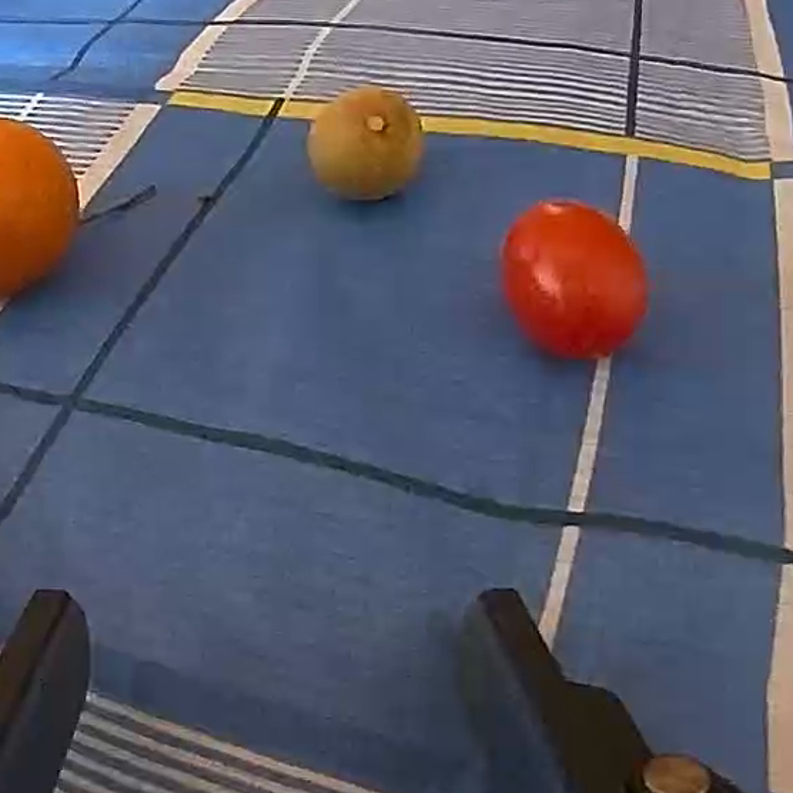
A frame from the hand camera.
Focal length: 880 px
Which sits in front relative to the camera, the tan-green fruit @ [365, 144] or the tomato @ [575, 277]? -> The tomato
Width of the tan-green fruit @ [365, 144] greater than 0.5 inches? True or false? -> True
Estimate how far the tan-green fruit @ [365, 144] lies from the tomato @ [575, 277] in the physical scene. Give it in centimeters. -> Roughly 6.1 centimeters
